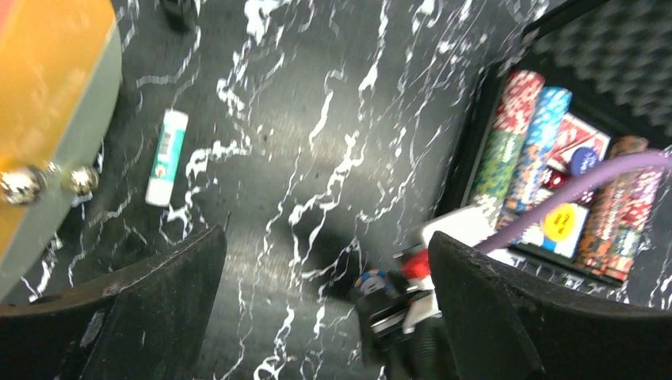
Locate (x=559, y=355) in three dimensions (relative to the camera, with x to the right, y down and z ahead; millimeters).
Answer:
(44, 31, 64)

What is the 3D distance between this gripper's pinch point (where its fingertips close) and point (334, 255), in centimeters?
22.2

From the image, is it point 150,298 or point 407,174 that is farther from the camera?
point 407,174

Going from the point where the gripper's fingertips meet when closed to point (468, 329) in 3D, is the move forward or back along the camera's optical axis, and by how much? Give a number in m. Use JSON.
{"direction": "back", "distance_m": 0.044}

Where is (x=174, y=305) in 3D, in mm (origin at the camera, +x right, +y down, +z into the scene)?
(-46, 33, 102)

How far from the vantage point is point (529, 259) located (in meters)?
0.404

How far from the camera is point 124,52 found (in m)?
0.292

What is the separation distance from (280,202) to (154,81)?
157 millimetres

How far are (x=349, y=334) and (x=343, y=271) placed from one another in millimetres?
73

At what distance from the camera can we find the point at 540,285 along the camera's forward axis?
0.278 feet

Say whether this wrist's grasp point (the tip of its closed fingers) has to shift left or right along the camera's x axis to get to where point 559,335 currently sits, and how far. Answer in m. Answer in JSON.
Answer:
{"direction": "right", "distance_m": 0.046}

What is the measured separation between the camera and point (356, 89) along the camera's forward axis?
1.171 feet

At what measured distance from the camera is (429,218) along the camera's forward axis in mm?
397

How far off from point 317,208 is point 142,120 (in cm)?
18.1

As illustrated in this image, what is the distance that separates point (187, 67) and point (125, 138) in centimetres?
8.3

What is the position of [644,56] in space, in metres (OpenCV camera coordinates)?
(0.319, -0.138, 0.343)

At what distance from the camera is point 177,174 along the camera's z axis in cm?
31.3

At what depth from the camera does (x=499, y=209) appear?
368 millimetres

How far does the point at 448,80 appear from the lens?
1.276 ft

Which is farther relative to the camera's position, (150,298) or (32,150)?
(32,150)

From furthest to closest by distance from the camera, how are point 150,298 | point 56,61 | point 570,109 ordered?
point 570,109 → point 56,61 → point 150,298

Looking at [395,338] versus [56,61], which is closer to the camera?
[56,61]

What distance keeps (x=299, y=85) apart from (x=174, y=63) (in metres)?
0.115

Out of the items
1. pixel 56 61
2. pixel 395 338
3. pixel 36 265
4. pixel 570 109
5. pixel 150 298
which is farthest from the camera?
pixel 570 109

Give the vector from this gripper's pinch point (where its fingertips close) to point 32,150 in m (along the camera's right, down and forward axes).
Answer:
(-0.156, -0.041, 0.032)

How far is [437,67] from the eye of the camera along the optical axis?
0.383 metres

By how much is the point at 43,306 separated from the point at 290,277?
29.6 cm
